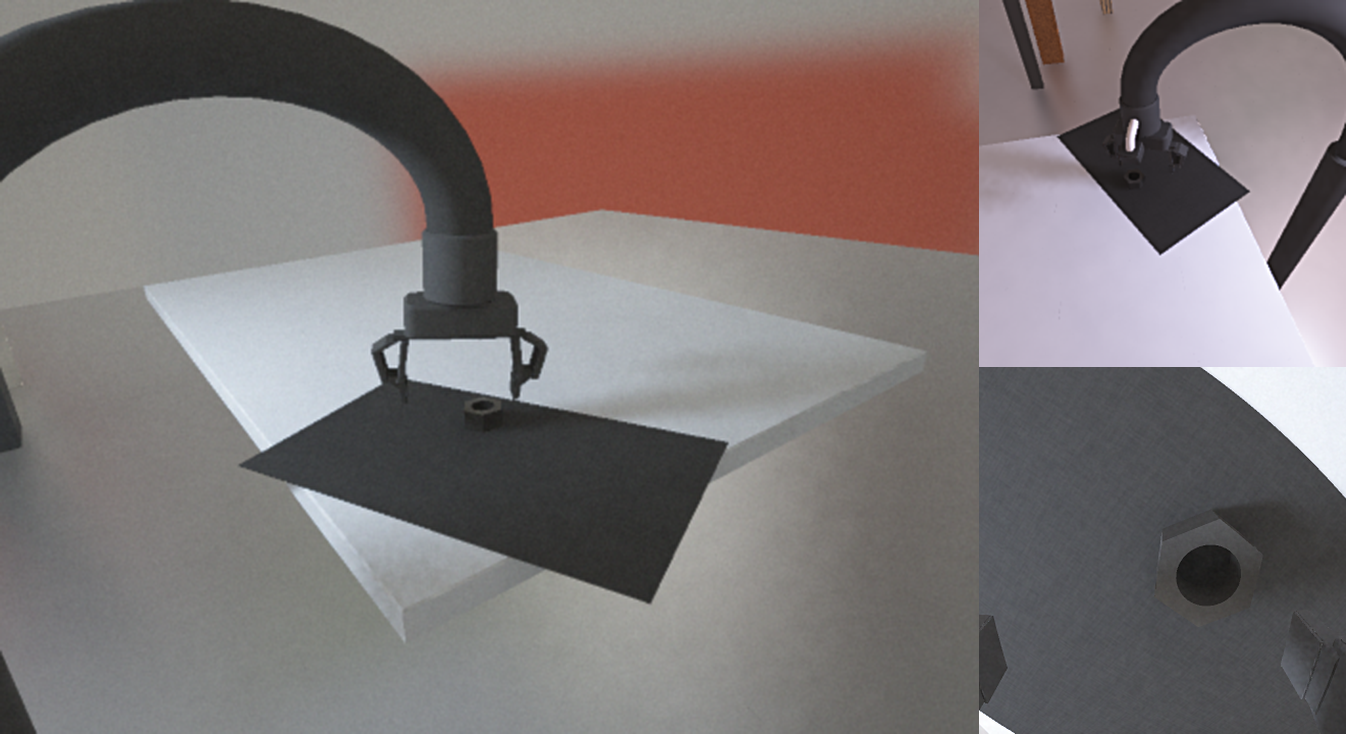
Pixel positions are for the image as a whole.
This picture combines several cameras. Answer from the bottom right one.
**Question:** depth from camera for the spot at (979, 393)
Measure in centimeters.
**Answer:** approximately 11.0 cm

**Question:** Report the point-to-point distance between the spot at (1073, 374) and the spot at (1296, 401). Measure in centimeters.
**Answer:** approximately 9.5 cm

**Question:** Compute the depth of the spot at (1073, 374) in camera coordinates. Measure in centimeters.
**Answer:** approximately 11.0 cm

